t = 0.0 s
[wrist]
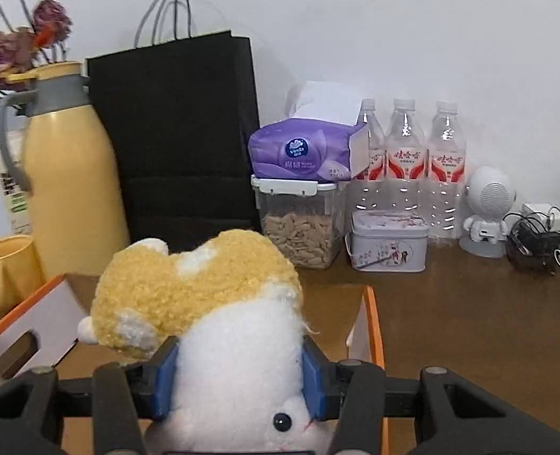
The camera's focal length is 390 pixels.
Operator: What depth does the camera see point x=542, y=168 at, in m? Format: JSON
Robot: {"value_m": 0.555}
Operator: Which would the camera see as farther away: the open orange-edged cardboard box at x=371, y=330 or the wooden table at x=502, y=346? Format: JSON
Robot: {"value": "wooden table"}
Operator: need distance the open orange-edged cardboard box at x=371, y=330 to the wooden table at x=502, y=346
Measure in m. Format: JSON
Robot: {"value_m": 0.188}
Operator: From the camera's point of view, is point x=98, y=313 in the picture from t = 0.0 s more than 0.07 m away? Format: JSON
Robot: {"value": true}
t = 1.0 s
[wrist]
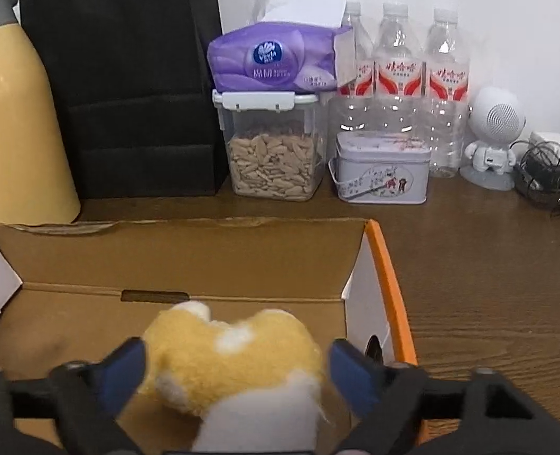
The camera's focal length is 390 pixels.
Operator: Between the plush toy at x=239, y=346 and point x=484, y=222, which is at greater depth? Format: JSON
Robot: {"value": "point x=484, y=222"}
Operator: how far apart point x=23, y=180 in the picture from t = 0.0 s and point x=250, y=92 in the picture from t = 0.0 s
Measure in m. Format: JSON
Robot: {"value_m": 0.326}
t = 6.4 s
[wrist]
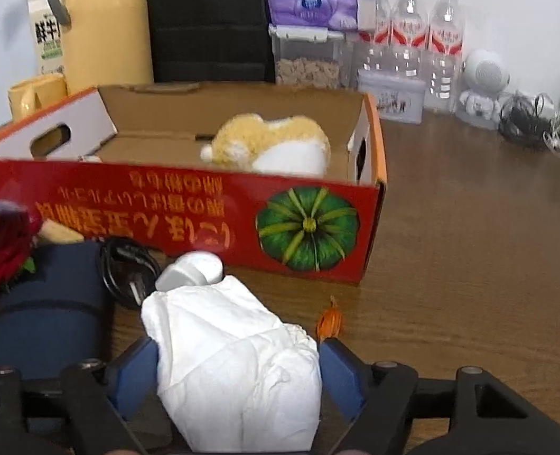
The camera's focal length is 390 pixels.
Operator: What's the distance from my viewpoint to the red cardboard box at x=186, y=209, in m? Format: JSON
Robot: {"value_m": 0.233}
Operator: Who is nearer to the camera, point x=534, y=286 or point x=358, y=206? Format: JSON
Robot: {"value": "point x=358, y=206"}
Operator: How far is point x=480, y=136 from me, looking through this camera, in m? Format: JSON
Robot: {"value_m": 0.550}
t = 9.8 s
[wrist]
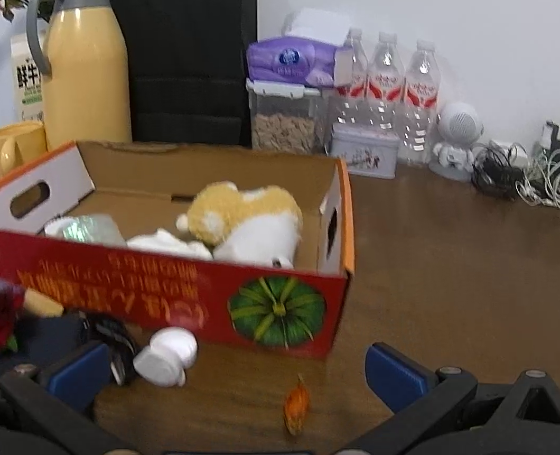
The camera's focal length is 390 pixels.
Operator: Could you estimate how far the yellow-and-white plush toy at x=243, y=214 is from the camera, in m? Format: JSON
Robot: {"value_m": 0.326}
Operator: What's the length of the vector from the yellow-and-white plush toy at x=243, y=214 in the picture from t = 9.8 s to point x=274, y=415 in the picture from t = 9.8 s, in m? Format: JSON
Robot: {"value_m": 0.169}
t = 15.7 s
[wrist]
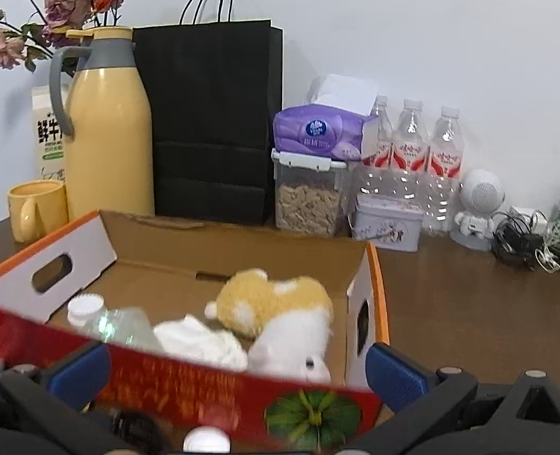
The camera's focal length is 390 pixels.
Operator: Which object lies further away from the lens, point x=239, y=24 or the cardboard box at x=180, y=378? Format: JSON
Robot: {"value": "point x=239, y=24"}
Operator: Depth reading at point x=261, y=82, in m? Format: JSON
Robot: {"value_m": 0.558}
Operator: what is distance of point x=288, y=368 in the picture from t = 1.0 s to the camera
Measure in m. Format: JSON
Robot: {"value_m": 0.172}
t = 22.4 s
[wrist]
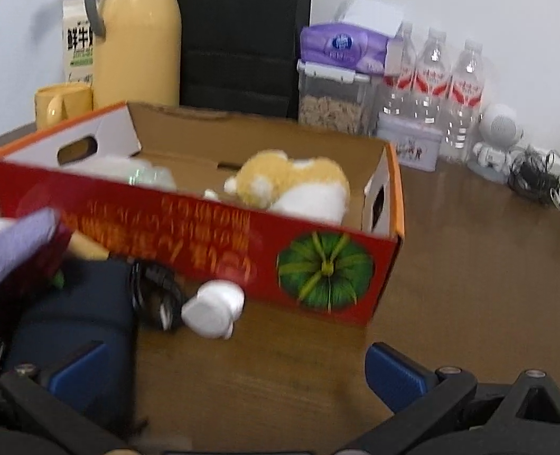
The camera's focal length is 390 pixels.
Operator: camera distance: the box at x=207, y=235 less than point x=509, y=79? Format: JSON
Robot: {"value": true}
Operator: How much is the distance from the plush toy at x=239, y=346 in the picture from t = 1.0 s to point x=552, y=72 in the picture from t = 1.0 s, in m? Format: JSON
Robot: {"value_m": 0.580}
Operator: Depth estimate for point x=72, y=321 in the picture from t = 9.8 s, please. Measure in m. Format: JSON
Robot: {"value_m": 0.226}
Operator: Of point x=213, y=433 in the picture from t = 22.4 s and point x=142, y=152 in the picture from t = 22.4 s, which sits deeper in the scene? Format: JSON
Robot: {"value": "point x=142, y=152 in the picture from t = 22.4 s"}
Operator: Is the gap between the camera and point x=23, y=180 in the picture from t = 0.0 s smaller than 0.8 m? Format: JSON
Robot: {"value": true}
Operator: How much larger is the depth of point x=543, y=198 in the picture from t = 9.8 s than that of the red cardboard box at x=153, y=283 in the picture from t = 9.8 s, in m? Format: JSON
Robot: {"value_m": 0.349}
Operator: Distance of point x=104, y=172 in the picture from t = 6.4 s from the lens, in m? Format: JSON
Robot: {"value_m": 0.227}
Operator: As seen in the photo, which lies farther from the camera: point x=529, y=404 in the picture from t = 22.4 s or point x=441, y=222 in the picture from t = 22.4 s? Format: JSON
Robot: {"value": "point x=441, y=222 in the picture from t = 22.4 s"}
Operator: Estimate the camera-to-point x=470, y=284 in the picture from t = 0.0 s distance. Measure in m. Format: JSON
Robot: {"value_m": 0.480}
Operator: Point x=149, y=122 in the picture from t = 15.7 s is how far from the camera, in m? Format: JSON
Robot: {"value_m": 0.544}
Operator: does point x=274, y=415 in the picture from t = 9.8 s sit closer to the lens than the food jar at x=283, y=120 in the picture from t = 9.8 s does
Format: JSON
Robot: {"value": true}
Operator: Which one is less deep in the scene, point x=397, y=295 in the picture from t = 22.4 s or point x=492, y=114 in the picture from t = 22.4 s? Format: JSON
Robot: {"value": "point x=397, y=295 in the picture from t = 22.4 s"}
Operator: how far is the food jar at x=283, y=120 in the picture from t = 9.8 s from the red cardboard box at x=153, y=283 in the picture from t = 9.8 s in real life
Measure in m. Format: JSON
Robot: {"value_m": 0.404}
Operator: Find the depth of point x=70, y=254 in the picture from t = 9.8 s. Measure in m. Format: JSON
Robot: {"value_m": 0.233}
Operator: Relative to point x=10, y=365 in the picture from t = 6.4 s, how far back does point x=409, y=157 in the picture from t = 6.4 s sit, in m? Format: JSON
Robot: {"value_m": 0.296}
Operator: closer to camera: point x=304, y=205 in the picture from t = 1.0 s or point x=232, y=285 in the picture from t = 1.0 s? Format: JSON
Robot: {"value": "point x=232, y=285 in the picture from t = 1.0 s"}
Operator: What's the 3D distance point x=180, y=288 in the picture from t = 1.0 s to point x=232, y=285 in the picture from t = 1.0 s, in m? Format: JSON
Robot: {"value_m": 0.041}
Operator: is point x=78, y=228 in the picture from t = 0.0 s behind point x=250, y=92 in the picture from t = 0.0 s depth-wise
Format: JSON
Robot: {"value": false}
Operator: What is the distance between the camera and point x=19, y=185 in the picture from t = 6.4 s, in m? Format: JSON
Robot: {"value_m": 0.247}
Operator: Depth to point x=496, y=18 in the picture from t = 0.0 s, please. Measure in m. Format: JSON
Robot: {"value_m": 0.487}
